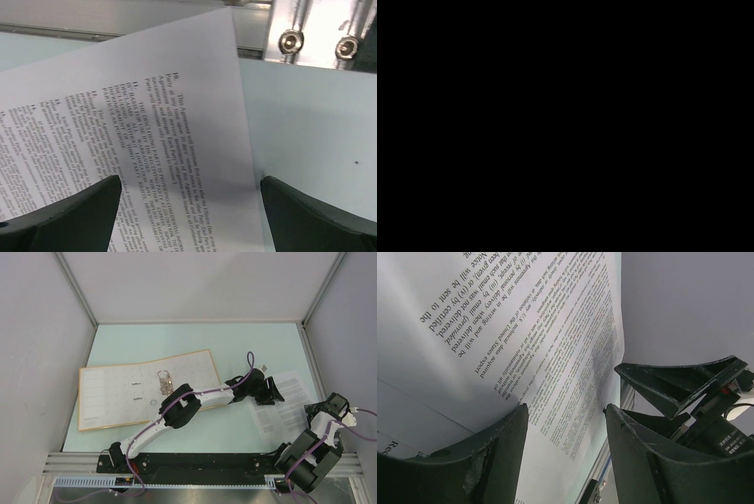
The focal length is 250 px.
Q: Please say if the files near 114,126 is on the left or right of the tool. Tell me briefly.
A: Left for the files near 114,126.
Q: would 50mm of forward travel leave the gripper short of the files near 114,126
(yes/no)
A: no
